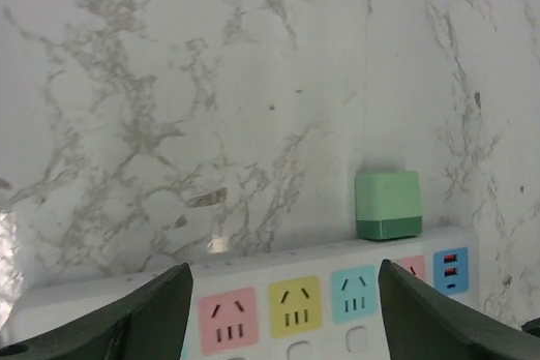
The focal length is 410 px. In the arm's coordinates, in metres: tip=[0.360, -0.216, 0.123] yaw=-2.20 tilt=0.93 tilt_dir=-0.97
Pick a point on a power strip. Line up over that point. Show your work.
Power strip: at (318, 294)
Going straight down, the gripper lands at: (211, 250)
Gap right in the image ≈ 0.058 m
Gap up in the image ≈ -0.027 m
Image right, in the arm's axes = (cos(yaw), sin(yaw)) = (cos(-2.20), sin(-2.20)) = (-0.589, -0.808)
Image up, in the arm's axes = (-sin(yaw), cos(yaw)) = (0.808, -0.589)
Move = gap right * image right + gap up * image up = 0.058 * (-0.589, -0.808) + (-0.027) * (0.808, -0.589) = (-0.056, -0.031) m
Target = tip + move = (0.360, -0.216) + (-0.056, -0.031) = (0.304, -0.247) m
Distance to move = sqrt((-0.056)^2 + (-0.031)^2) = 0.064 m
Lined up already (within 0.02 m)? 0.064 >= 0.02, so no
